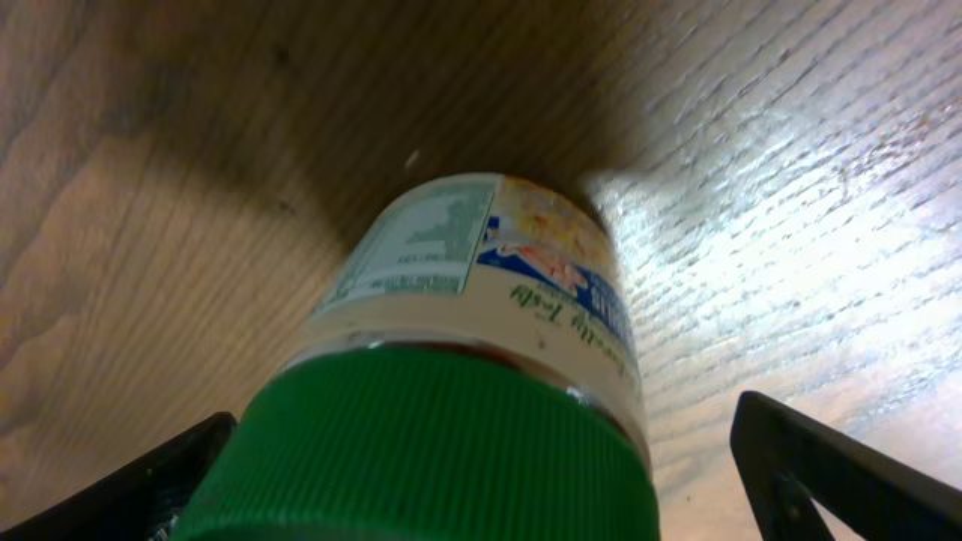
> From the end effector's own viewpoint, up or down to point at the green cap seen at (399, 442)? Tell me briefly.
The answer is up.
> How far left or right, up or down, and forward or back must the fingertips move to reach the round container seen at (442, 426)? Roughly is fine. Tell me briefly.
Travel 0.00m left, 0.03m up and 0.03m back.
